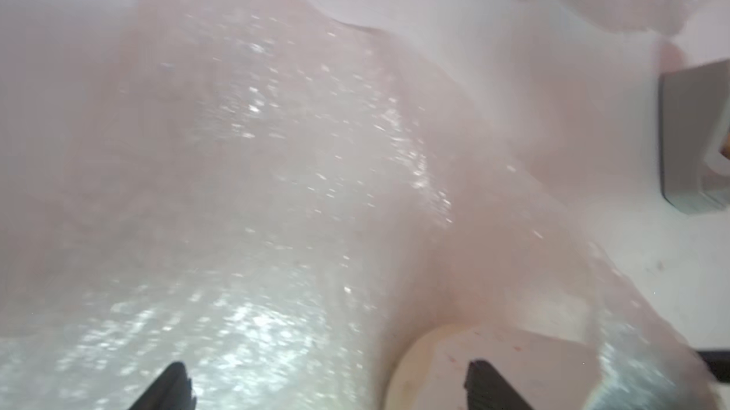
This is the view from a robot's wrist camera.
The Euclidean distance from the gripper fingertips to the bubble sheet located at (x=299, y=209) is 93 millimetres.
